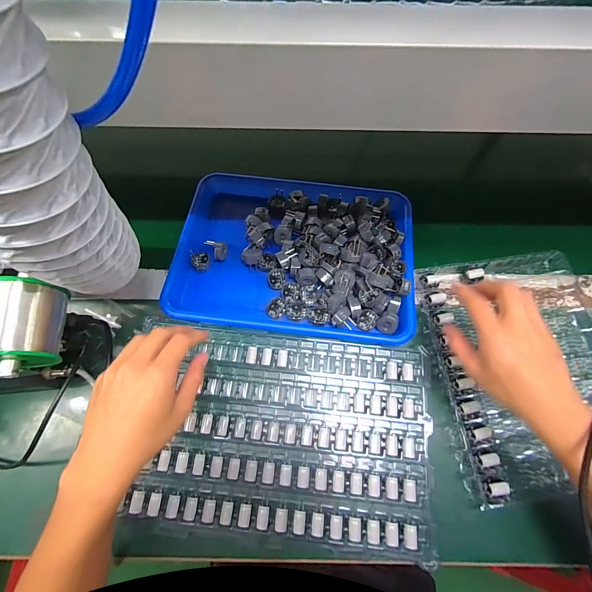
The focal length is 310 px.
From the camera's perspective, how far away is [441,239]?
618 mm

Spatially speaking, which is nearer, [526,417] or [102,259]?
[102,259]

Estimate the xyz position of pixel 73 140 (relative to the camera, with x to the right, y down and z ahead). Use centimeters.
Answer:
(-11.5, -8.1, 16.3)

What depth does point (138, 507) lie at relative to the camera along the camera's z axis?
34.0 cm

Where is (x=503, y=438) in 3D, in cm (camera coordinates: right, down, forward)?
(25.4, 17.4, 38.3)

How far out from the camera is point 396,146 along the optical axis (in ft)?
3.00

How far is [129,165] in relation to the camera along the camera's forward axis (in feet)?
2.38

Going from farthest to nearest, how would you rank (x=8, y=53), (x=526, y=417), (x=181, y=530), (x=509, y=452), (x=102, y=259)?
(x=509, y=452), (x=181, y=530), (x=526, y=417), (x=102, y=259), (x=8, y=53)

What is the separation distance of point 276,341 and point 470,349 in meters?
0.22

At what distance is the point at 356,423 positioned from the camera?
37.3 centimetres

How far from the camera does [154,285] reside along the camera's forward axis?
456mm

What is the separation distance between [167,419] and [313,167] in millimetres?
927

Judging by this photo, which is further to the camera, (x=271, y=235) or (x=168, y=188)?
(x=168, y=188)

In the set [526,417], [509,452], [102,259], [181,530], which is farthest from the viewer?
[509,452]

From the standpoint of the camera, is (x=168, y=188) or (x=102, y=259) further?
(x=168, y=188)

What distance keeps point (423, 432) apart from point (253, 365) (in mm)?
217

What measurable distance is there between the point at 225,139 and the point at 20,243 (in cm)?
81.9

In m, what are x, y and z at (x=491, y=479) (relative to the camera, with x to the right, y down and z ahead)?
(0.222, 0.208, 0.356)

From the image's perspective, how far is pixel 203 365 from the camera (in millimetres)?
313

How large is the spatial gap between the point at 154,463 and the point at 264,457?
0.12 m

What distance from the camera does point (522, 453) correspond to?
1.243 feet

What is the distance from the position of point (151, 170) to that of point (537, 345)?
0.83 m

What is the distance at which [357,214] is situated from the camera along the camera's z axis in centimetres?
46.8
